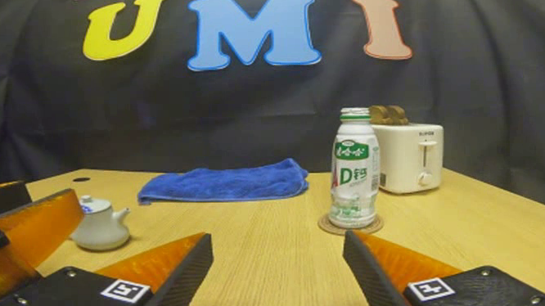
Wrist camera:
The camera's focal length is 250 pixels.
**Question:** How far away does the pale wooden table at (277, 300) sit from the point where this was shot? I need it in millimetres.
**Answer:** It's 187 millimetres away.

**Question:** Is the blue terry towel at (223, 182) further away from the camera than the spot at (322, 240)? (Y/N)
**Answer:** Y

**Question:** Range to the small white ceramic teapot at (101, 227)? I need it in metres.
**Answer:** Looks like 0.237 metres.

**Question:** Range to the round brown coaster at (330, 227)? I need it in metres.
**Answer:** The camera is 0.335 metres from the round brown coaster at (330, 227).

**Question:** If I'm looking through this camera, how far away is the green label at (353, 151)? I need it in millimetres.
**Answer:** 305 millimetres or so.

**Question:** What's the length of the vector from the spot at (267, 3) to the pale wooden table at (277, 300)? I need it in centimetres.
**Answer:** They're about 75.1 centimetres apart.

